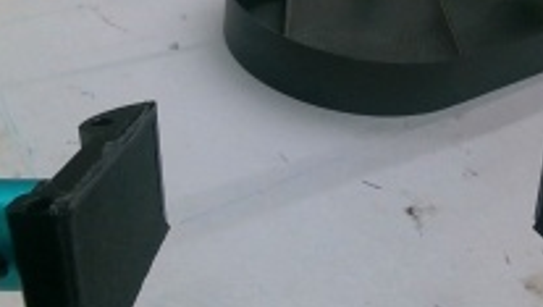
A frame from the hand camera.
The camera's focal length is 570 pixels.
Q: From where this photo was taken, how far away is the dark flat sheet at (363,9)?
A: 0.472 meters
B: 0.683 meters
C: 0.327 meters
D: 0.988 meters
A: C: 0.327 meters
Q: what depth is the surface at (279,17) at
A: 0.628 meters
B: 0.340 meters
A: B: 0.340 meters
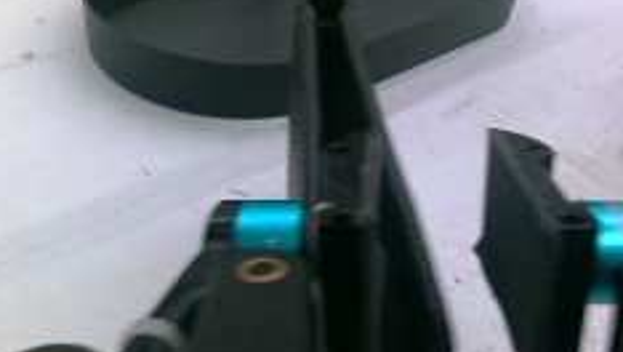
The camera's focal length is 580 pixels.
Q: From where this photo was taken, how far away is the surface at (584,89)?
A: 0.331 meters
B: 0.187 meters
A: A: 0.331 meters
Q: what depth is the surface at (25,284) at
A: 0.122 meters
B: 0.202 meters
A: B: 0.202 meters
